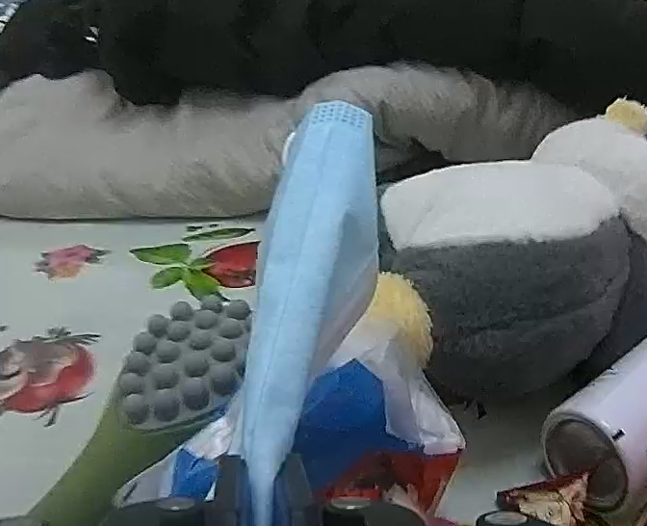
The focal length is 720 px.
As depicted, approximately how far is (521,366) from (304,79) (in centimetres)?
37.9

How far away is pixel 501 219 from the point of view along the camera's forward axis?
0.349 metres

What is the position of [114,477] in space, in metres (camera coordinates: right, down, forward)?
(-0.104, 0.107, 0.335)

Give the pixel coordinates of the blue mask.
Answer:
(307, 283)

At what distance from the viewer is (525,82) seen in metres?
0.530

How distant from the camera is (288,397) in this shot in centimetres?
15.0

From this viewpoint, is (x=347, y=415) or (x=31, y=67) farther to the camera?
(x=31, y=67)

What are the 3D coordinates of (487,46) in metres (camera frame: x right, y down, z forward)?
(0.128, -0.166, 0.523)

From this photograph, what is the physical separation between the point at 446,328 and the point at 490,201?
0.085 metres

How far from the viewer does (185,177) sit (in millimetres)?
582

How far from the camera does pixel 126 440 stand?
13.63 inches

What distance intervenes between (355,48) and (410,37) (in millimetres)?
52

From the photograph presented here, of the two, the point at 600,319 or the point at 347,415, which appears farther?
the point at 600,319

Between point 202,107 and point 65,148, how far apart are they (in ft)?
0.441

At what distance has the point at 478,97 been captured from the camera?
1.775ft

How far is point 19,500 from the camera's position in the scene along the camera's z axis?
1.160 feet

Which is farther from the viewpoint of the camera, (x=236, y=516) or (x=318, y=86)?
(x=318, y=86)

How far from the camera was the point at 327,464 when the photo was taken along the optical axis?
0.932 ft
